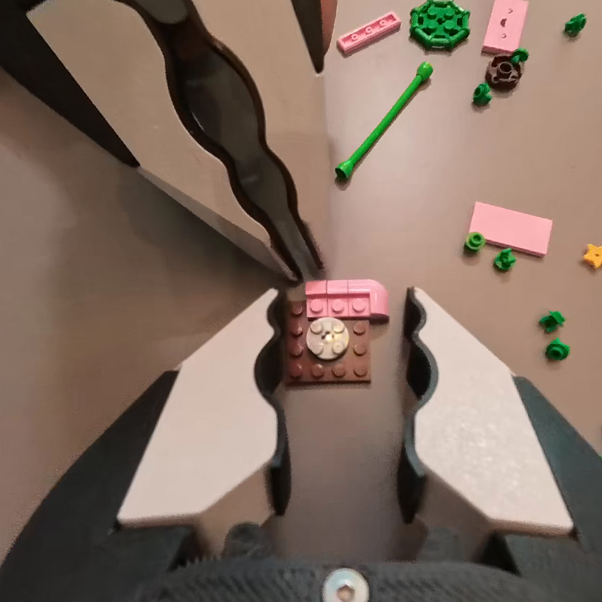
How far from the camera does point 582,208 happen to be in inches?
6.05

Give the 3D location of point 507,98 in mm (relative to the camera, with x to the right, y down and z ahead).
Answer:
(97, -92, 175)

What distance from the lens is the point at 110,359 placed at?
0.16 metres

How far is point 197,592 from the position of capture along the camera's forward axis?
50 mm

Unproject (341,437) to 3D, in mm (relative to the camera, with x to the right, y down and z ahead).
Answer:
(16, 51, 139)

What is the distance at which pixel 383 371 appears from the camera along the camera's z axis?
0.14 metres

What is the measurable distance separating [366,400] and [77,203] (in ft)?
0.49

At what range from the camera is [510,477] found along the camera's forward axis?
6.3cm

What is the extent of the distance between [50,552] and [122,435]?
0.072ft

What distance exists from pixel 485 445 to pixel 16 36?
14.8cm

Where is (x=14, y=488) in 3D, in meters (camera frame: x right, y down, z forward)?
(-0.101, 0.069, 0.151)

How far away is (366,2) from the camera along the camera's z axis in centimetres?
20.3

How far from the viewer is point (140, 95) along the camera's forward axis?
0.392 feet

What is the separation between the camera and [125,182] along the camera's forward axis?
0.19 m

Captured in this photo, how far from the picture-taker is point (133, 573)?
0.06m
